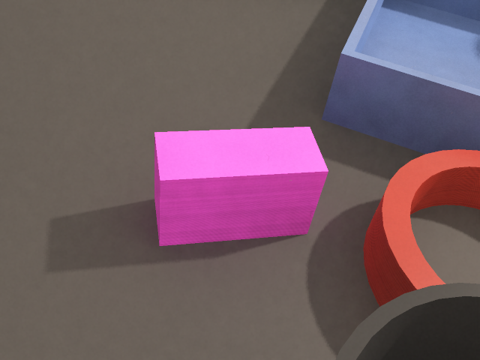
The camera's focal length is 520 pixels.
Measured from the camera, the block at (235, 184) is 180 millimeters away.
Point (59, 153) has a depth from the camera of 225 millimeters.
Measured point to point, the block at (235, 184) and point (326, 158) are 77 millimeters apart.
Seen from the camera, of point (70, 265) and point (380, 69) the further one is point (380, 69).
